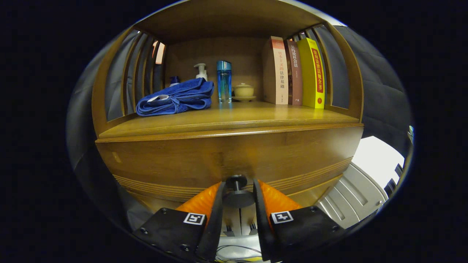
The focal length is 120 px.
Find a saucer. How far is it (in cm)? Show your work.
Location: (242, 99)
Edges: (234, 99), (254, 98)
Apparent size = √((254 − 234)² + (99 − 98)²) = 20 px
True size ≈ 7.1 cm
Distance = focal length × true size / apparent size = 120 × 7.1 / 20 = 42.6 cm
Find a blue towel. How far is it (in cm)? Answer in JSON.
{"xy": [184, 97], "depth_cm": 20.9}
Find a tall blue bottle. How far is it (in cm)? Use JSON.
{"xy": [223, 65], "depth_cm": 34.9}
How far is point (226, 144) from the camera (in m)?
0.122
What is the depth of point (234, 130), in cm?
12.7
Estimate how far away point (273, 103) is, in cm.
34.1
